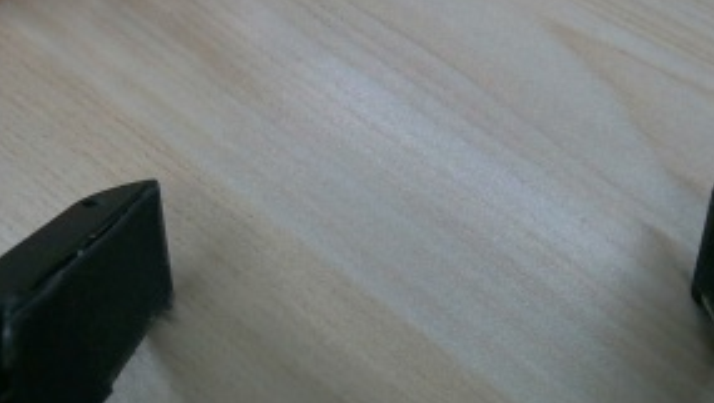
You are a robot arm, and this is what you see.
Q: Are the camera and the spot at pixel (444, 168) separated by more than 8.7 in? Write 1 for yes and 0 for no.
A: 0
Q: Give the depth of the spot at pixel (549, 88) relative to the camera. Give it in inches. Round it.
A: About 4 in
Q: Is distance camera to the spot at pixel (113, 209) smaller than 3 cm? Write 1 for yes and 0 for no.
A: 0
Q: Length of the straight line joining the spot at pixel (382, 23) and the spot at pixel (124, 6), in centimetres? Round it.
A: About 6 cm
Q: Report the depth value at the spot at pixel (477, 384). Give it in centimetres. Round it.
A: About 10 cm
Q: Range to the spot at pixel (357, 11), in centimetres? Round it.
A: About 12 cm
